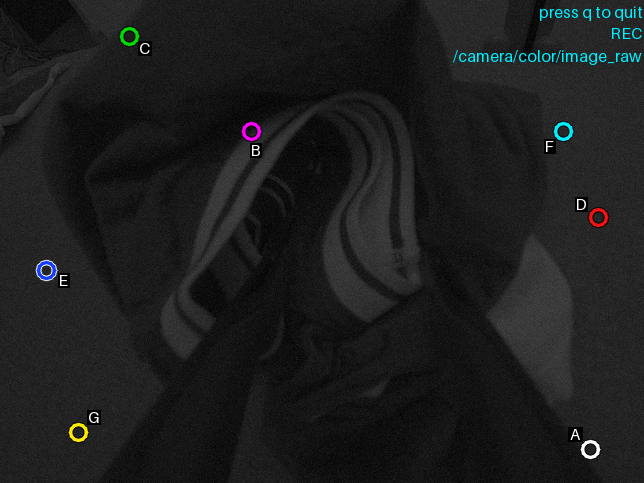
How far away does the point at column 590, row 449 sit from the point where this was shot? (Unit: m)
0.100 metres.
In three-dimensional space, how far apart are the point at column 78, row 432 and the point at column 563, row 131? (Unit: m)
0.296 metres.
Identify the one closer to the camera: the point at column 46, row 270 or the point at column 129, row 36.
The point at column 129, row 36.
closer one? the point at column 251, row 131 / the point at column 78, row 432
The point at column 251, row 131.
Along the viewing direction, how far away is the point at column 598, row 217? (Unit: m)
0.145 metres.
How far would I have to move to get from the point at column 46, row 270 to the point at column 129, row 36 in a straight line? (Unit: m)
0.172 metres.
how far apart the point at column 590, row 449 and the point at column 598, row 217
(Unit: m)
0.104 metres.
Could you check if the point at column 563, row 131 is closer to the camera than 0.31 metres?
Yes.
